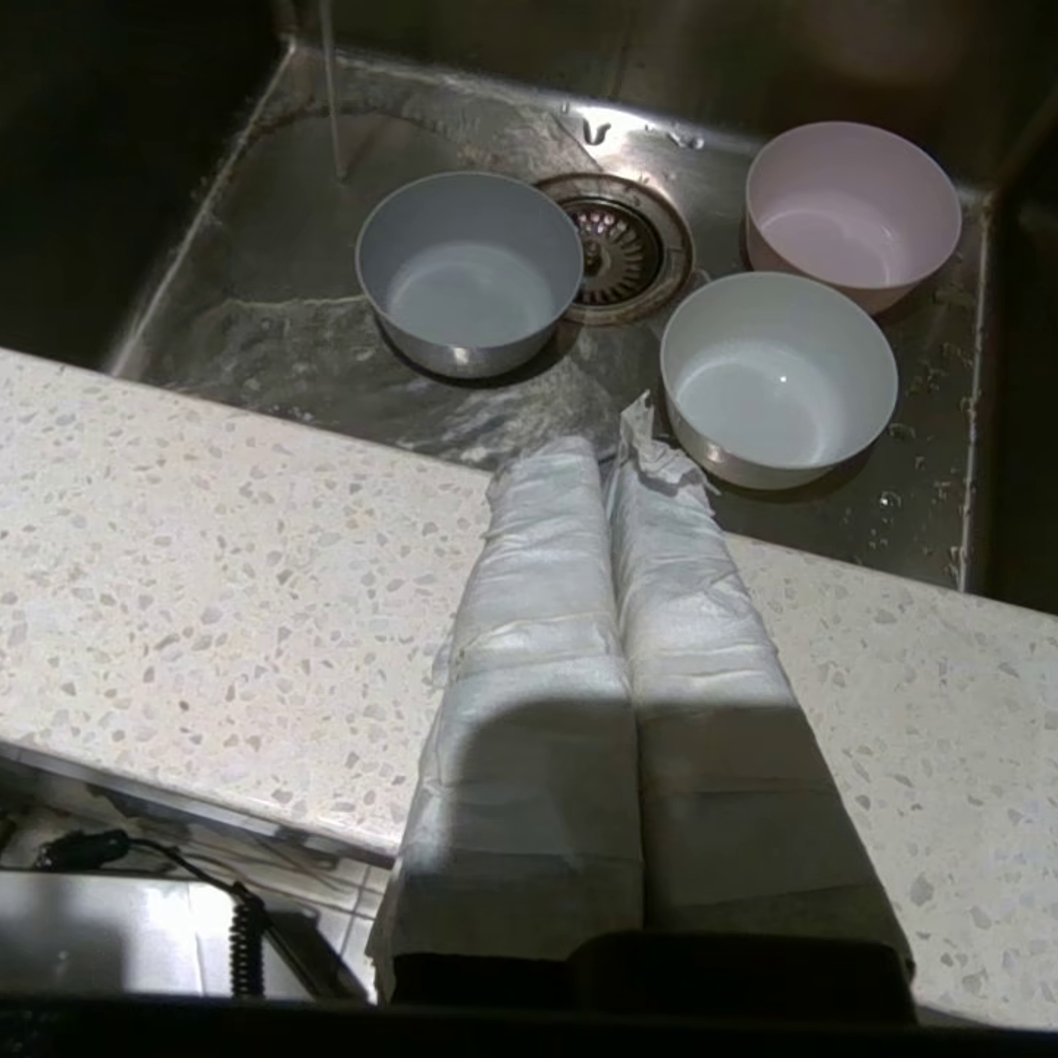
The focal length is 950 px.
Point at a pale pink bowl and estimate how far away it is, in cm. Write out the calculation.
Position in the image: (853, 206)
Endpoints: (749, 171), (954, 250)
Size in pixels = √((954 - 749)² + (250 - 171)²) = 220 px
Real size ≈ 12.6 cm
Depth = focal length · real size / size in pixels = 950 · 12.6 / 220 = 54.4 cm
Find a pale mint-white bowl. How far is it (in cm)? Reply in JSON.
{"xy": [778, 372], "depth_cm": 52.1}
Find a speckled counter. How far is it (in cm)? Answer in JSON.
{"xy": [3, 501], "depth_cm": 23.0}
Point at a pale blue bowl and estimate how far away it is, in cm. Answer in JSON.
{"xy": [468, 271], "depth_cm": 54.9}
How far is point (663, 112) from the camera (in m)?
0.60
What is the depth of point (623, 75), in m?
0.58
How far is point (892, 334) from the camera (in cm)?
55.0
